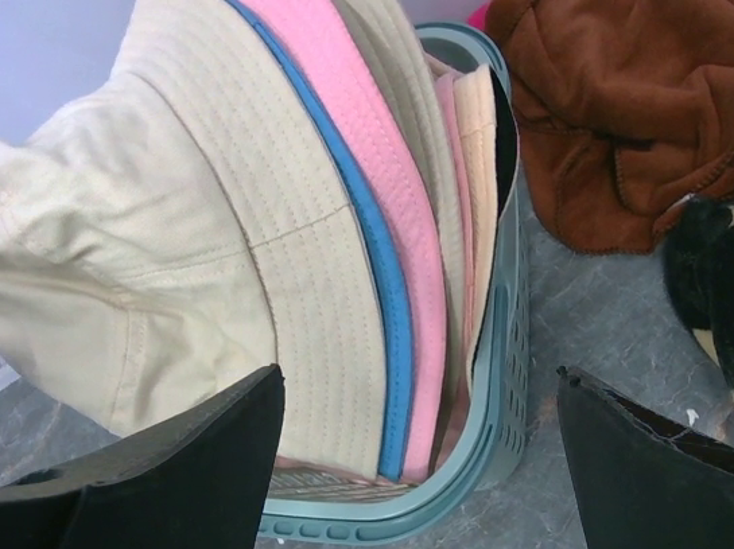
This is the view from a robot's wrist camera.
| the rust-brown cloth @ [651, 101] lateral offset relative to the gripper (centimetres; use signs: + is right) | +16.1 |
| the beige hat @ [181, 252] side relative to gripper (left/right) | left |
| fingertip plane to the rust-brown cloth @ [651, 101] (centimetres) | 27.1 |
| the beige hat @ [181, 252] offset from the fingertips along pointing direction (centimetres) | 7.5 |
